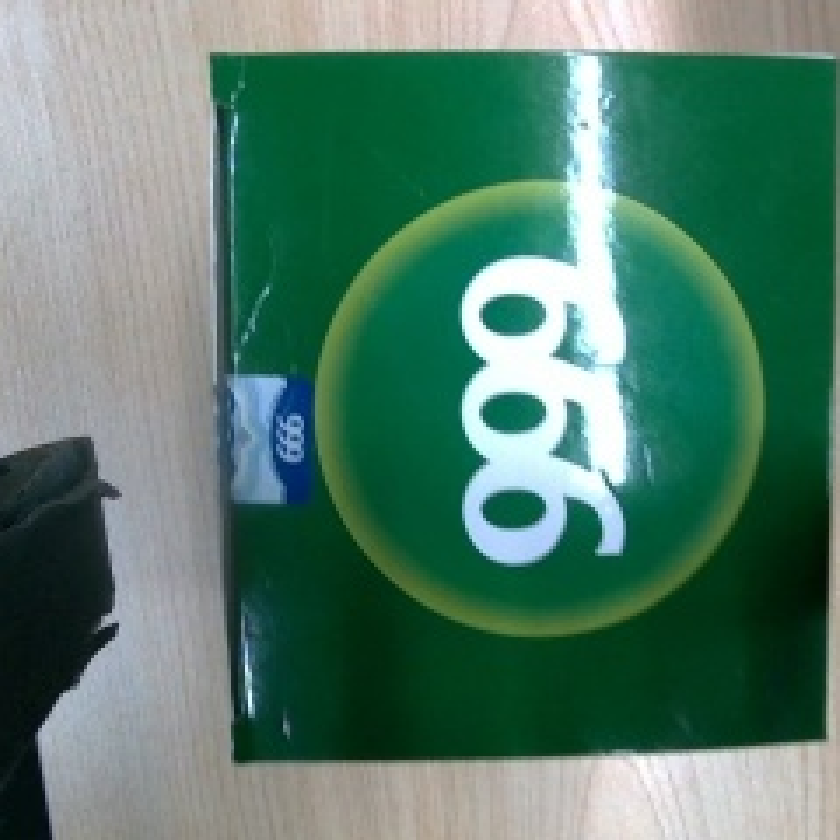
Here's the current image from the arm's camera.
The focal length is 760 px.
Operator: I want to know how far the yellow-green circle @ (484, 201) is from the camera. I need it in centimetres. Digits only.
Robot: 8.8
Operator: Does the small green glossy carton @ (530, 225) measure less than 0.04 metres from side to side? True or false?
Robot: false
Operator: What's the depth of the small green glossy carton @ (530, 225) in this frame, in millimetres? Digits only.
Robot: 88
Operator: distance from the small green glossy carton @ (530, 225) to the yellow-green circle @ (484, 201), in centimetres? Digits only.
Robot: 0.6
